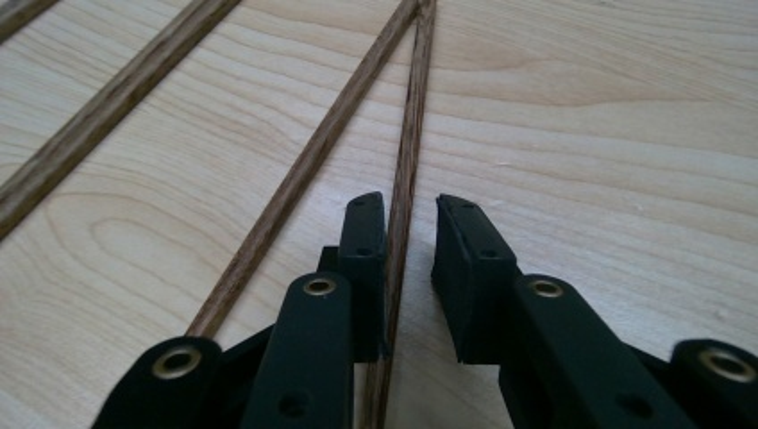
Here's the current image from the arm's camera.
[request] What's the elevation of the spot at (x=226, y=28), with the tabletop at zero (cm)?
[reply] 0.0
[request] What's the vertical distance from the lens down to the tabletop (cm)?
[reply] 10.7
